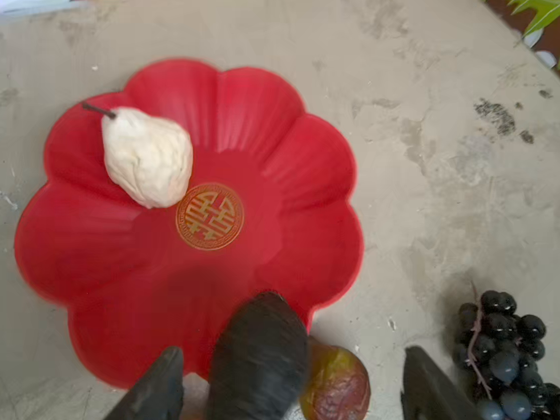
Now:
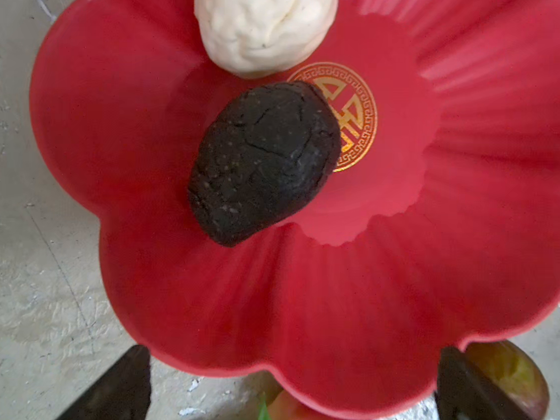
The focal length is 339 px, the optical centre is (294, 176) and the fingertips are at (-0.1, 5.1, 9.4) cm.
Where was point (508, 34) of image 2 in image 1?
[296, 141]
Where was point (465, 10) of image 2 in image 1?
[272, 136]
